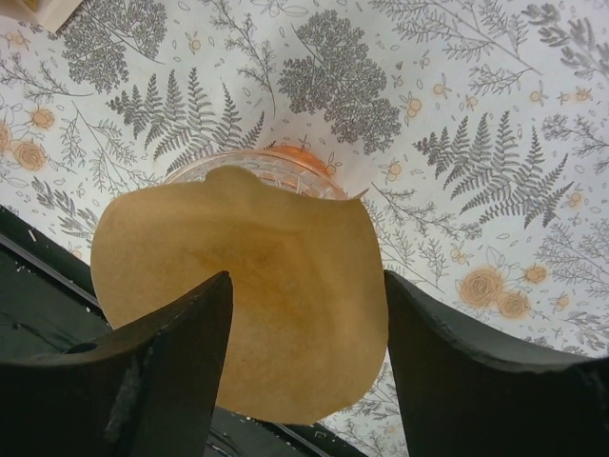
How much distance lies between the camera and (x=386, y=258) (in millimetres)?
376

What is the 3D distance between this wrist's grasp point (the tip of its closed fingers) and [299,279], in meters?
0.002

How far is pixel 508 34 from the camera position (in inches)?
12.68

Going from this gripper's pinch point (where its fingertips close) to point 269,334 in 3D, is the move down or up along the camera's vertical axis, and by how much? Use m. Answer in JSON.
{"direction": "down", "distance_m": 0.024}

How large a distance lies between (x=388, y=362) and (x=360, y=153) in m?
0.225

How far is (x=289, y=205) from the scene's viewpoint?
0.418 ft

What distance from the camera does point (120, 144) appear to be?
0.350m

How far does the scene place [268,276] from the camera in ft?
0.495

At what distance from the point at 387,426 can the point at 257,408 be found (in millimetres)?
335

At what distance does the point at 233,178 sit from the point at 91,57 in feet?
1.009

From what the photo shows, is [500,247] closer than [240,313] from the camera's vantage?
No

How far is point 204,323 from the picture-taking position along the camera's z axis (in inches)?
4.19

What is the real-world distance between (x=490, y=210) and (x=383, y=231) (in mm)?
106

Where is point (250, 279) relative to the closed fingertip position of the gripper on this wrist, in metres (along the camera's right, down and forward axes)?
(-0.021, -0.001, 0.001)

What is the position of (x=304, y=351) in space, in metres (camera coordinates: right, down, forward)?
(-0.002, 0.049, 0.154)

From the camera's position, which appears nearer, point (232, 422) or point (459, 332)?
point (459, 332)

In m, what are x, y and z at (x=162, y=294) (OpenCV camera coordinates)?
(-0.058, 0.025, 0.148)

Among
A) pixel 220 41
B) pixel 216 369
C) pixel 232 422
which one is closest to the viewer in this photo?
pixel 216 369

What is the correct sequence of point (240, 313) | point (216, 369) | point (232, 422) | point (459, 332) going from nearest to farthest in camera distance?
1. point (459, 332)
2. point (216, 369)
3. point (240, 313)
4. point (232, 422)

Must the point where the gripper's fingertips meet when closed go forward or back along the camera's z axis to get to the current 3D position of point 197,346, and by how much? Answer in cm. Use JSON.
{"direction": "back", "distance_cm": 4.9}

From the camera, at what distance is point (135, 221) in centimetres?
13.4

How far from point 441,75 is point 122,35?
28.6 centimetres

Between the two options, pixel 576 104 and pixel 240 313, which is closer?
pixel 240 313

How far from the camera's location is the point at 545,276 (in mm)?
378

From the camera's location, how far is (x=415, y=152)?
349 millimetres

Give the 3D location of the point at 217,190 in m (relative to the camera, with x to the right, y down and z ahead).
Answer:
(-0.029, -0.013, 0.121)

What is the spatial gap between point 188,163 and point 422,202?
226 millimetres
